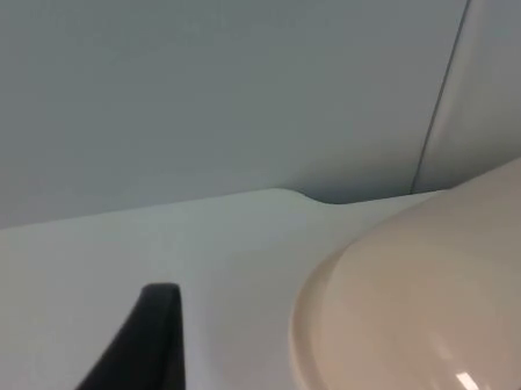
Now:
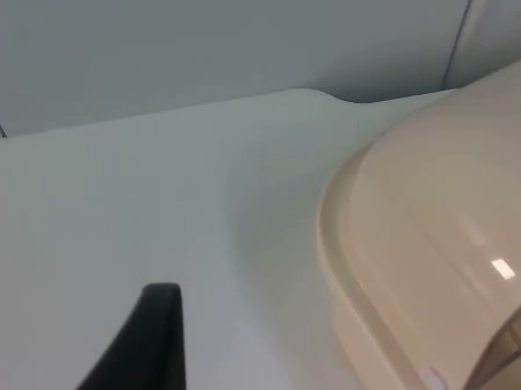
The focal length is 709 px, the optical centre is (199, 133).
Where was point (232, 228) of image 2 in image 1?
[206, 329]
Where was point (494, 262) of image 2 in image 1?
[459, 376]
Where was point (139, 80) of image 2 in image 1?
[118, 177]
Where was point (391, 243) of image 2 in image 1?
[362, 352]
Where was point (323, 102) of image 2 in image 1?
[297, 202]
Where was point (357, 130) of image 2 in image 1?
[331, 231]
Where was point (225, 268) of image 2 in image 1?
[198, 371]
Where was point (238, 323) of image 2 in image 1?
out of view
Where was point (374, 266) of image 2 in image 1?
[345, 375]
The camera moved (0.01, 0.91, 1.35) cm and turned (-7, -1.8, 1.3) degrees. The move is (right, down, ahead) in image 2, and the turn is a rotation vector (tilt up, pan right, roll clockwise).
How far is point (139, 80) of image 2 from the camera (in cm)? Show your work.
Match in image 1: (118, 177)
Lens distortion: small
Corrected for the turn = (118, 177) rotated by (7, 1.8, -1.3) degrees = (141, 92)
Parallax in y = 92 - 80 = 12 px
Pixels from centre = 92 - 133 = -41 px
Depth = (focal length · move down - pixels from centre · move ahead) / parallax = (709 · 0.91 - (-41) · 1.35) / 12 = (645.19 - (-55.35)) / 12 = 700.54 / 12 = 58.4 cm
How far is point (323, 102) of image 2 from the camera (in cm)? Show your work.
Match in image 1: (297, 202)
Lens distortion: small
Corrected for the turn = (297, 202) rotated by (7, 1.8, -1.3) degrees = (320, 113)
Parallax in y = 113 - 102 = 11 px
Pixels from centre = 113 - 133 = -20 px
Depth = (focal length · move down - pixels from centre · move ahead) / parallax = (709 · 0.91 - (-20) · 1.35) / 11 = (645.19 - (-27)) / 11 = 672.19 / 11 = 61.1 cm
